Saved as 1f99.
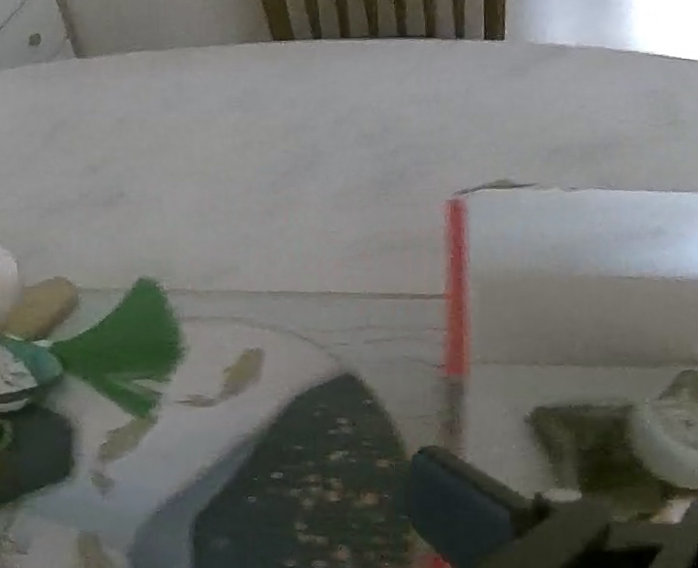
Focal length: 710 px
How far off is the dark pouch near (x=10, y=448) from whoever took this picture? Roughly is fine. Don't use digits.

Thirty-four centimetres.

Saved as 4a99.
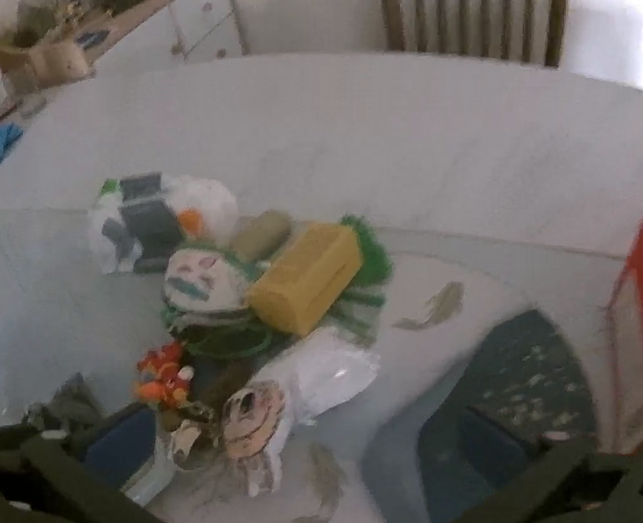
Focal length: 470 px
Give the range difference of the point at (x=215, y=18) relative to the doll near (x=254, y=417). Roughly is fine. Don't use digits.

Eighty-seven centimetres.

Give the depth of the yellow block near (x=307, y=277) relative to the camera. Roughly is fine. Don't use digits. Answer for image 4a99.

Twenty-seven centimetres.

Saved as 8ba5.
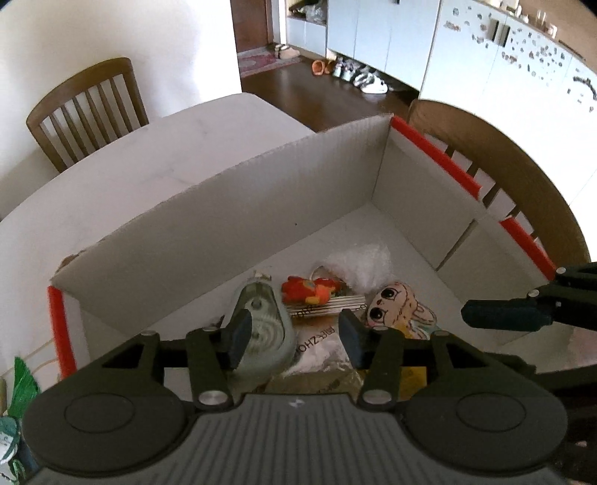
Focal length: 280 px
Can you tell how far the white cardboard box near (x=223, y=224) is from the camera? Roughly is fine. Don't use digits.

Nineteen centimetres.

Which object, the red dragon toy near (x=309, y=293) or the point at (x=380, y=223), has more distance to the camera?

The point at (x=380, y=223).

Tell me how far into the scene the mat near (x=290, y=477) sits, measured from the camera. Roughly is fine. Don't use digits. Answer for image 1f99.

Thirty-four centimetres.

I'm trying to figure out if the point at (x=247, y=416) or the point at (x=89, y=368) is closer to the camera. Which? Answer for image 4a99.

The point at (x=247, y=416).

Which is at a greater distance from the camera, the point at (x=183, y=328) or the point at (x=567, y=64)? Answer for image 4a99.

The point at (x=567, y=64).

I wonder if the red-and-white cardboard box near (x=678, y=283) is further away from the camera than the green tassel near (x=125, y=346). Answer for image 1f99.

No.

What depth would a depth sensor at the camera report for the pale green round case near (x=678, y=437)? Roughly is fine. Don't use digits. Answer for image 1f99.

Twenty-eight centimetres.

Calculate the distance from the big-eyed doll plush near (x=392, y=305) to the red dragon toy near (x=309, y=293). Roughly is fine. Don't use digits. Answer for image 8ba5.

Six centimetres.

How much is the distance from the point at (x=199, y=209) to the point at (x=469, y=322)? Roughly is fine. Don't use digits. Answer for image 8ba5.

Eighteen centimetres.

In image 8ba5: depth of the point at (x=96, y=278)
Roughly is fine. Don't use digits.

Fifteen centimetres.

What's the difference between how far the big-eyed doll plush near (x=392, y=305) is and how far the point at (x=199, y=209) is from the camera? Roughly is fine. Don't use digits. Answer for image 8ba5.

Three centimetres.

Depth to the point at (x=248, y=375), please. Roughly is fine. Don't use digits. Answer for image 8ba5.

Fifteen centimetres.

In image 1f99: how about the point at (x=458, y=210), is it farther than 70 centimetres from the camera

No.

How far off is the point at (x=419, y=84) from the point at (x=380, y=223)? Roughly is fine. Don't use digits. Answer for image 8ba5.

One hundred eighty-six centimetres.

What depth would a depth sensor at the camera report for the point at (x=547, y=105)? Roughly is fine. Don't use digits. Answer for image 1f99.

Fifty-three centimetres.

